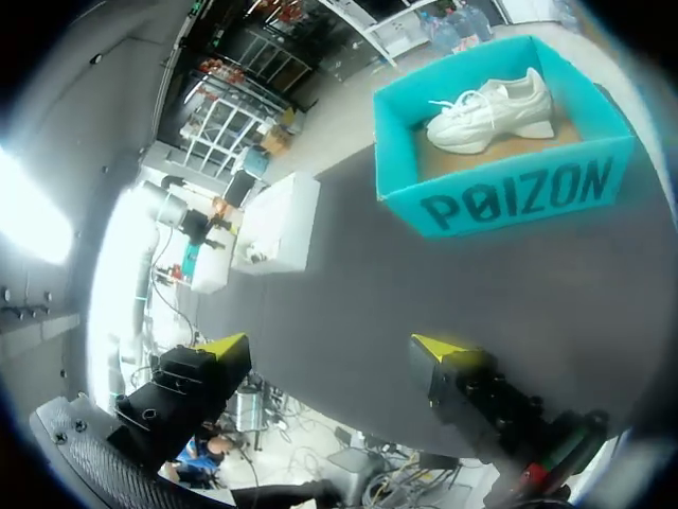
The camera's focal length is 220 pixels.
<question>Depth estimate for point column 248, row 137, please. (Unit: feet)</question>
<answer>The camera is 12 feet from point column 248, row 137.</answer>
<question>Which of the teal box @ column 509, row 195 and point column 311, row 429 is the camera farther from?</question>
<answer>Point column 311, row 429 is the more distant one.</answer>
<question>How far is point column 308, row 102 from where the picture was taken? (Unit: feet)</question>
<answer>Around 11 feet.</answer>
<question>How far back from the lens is point column 269, row 439? (Unit: feet)</question>
<answer>The depth is 5 feet.</answer>
<question>Depth reading at point column 220, row 150? (Unit: feet)</question>
<answer>Somewhere near 11 feet.</answer>
<question>point column 275, row 226 further than 6 feet from cam
(Y/N)</question>
<answer>N.</answer>
<question>Of point column 264, row 315 and the pale shoe @ column 493, row 111, is the latter farther from the camera? (Y/N)</question>
<answer>N.</answer>
